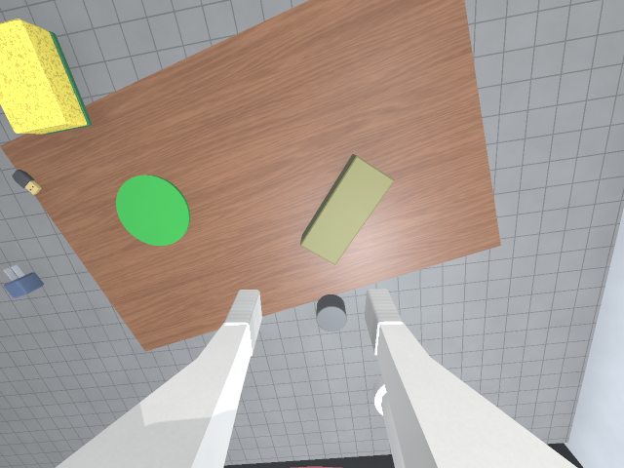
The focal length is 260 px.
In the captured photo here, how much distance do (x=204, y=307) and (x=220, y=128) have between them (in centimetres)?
24.5

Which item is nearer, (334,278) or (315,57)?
(315,57)

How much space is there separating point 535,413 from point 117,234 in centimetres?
68.6

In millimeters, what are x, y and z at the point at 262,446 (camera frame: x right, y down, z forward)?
(-88, 380, 475)

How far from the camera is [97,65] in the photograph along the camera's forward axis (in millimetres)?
282

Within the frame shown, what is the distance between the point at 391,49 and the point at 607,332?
0.457 m

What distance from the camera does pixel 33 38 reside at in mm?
250

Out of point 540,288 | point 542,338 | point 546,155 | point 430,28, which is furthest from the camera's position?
point 542,338

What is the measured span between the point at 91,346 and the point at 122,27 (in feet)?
1.432

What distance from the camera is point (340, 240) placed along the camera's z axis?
0.980 feet

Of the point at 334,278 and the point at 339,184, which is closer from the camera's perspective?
the point at 339,184

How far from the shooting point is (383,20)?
10.27 inches

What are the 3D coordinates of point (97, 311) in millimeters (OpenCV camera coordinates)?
(-315, 114, 389)

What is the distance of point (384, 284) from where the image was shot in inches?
14.12

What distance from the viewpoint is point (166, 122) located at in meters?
0.298

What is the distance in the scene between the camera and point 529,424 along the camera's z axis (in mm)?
437

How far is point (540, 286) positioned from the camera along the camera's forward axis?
0.352m
